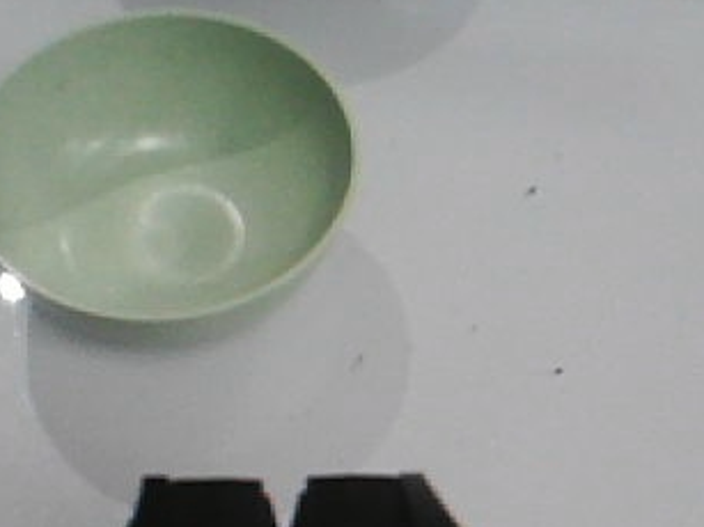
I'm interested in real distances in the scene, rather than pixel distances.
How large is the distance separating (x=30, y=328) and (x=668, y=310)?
23.5 cm

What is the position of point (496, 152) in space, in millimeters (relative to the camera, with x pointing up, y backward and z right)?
(45, -466, 59)

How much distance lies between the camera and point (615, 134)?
0.47 metres

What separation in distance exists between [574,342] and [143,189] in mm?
176

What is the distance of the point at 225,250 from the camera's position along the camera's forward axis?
43.2cm

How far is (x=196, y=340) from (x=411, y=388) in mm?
80

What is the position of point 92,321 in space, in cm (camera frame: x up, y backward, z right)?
(-2.0, -37.8, -8.8)

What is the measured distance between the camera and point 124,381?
1.302 ft

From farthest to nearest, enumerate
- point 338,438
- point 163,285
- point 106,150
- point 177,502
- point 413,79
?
point 413,79 > point 106,150 > point 163,285 > point 338,438 > point 177,502

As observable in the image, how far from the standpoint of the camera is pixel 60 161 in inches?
17.45

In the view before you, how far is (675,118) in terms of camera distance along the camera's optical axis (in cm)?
48.2

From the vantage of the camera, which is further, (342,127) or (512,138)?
(512,138)

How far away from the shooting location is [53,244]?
1.401 ft

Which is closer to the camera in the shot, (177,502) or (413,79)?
(177,502)

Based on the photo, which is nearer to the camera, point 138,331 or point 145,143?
point 138,331

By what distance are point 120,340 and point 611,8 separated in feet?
0.88

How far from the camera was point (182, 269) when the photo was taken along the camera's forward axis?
1.396 feet

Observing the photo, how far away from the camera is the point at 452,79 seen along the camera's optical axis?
0.49 metres

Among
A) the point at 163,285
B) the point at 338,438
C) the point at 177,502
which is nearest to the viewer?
the point at 177,502

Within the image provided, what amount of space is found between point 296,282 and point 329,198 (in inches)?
1.79

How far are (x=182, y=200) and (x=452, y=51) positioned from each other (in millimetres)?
140

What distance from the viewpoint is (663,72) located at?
0.50 metres

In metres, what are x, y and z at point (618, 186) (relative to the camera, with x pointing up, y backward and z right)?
(0.031, -0.460, 0.105)
